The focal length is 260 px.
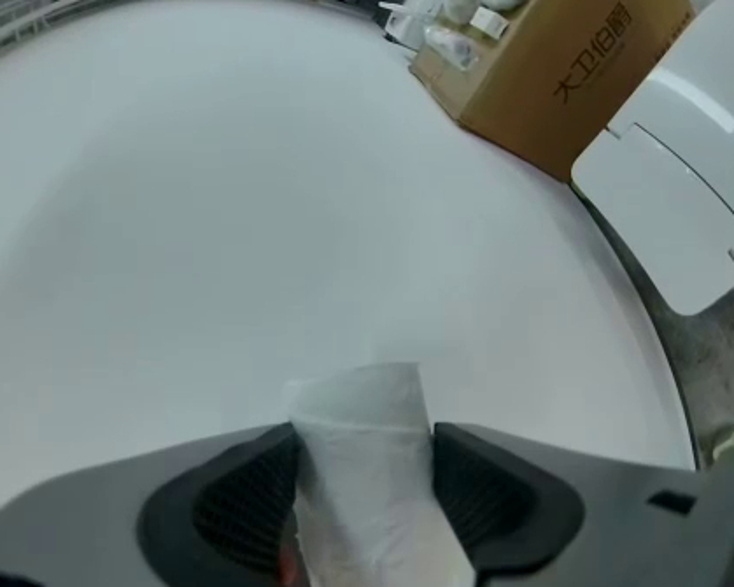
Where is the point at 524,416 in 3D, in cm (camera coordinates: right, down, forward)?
(15.9, 12.3, 22.8)

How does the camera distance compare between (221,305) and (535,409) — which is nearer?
(221,305)

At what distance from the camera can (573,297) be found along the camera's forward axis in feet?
1.235

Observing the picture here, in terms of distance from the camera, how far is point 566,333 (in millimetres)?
321

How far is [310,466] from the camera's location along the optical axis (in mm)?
80

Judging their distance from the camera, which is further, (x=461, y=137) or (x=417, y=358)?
(x=461, y=137)

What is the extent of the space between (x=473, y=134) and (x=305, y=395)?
711 mm

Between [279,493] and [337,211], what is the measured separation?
0.258 m

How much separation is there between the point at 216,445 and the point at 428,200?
1.173 feet

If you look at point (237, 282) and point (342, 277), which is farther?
point (342, 277)

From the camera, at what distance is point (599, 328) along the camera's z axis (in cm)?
36.8

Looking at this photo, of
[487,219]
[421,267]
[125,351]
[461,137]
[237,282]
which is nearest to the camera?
[125,351]

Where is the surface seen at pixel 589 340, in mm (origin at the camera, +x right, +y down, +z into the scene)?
(348, 73, 336)

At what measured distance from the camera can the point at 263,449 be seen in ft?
0.218

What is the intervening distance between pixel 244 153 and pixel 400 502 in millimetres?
353

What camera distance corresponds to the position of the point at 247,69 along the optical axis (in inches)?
16.59

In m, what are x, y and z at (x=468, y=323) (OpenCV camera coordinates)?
(0.105, 0.031, 0.262)

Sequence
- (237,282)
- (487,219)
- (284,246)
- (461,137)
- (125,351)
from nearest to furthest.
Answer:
(125,351), (237,282), (284,246), (487,219), (461,137)

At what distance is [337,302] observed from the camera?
0.222 meters

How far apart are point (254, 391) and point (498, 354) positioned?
0.233 metres

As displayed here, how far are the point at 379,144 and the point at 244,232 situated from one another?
0.904 feet

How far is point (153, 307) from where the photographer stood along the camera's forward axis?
164mm

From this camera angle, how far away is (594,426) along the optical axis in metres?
0.256
